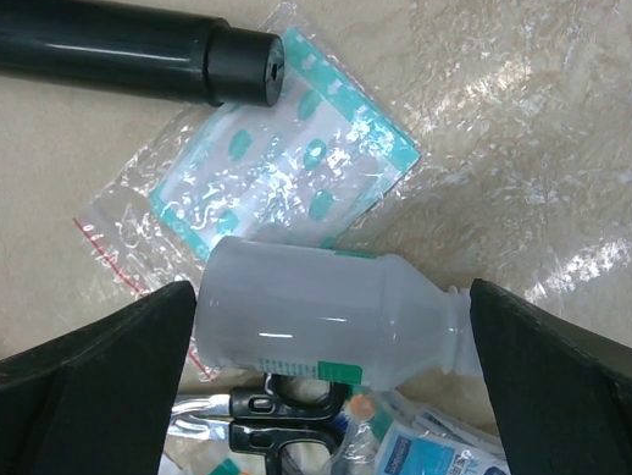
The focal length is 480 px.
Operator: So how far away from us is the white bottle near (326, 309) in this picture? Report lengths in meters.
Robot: 0.14 m
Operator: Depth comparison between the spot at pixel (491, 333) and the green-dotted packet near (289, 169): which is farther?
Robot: the green-dotted packet near (289, 169)
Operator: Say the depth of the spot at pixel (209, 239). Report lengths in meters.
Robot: 0.19 m
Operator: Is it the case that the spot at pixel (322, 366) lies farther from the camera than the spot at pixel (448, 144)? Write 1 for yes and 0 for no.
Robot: 0
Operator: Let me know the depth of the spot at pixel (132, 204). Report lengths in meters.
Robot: 0.20 m
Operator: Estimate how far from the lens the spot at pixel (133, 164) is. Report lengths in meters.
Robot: 0.20 m
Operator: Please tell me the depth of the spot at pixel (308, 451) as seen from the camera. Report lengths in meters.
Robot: 0.19 m
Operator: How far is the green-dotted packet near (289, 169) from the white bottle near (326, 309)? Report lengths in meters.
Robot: 0.06 m
